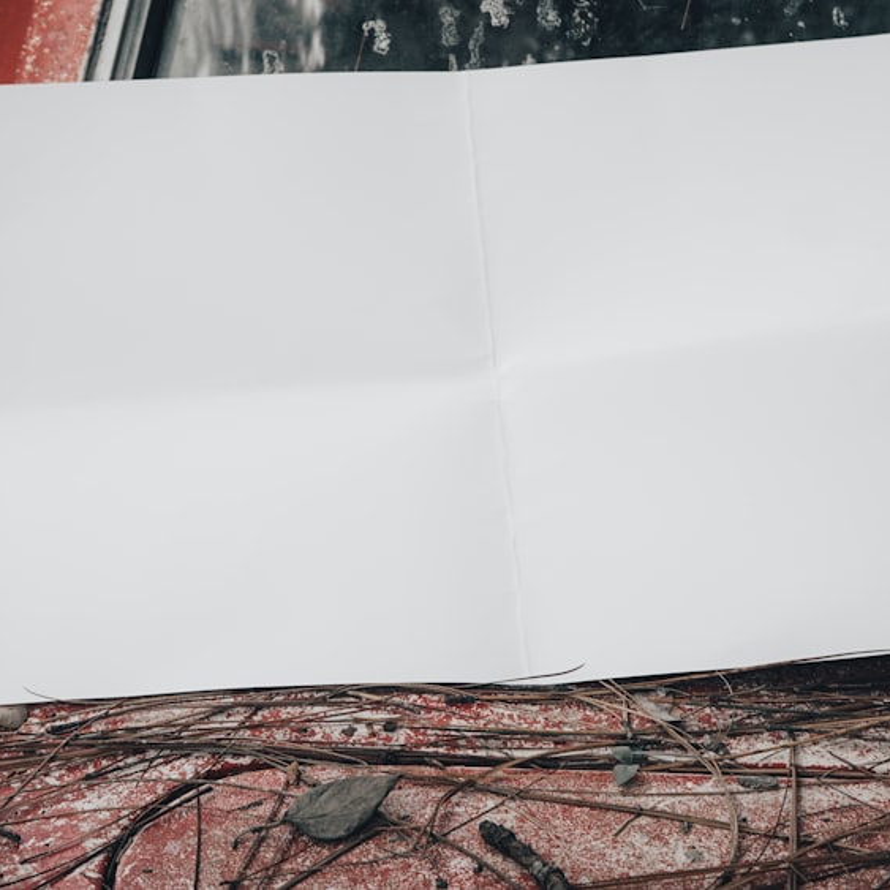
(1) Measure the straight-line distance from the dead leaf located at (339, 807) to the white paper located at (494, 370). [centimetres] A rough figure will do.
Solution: 22
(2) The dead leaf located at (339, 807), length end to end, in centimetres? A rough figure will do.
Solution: 5
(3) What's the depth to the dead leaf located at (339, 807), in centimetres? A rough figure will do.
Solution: 71
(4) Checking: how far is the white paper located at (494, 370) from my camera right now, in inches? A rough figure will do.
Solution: 32
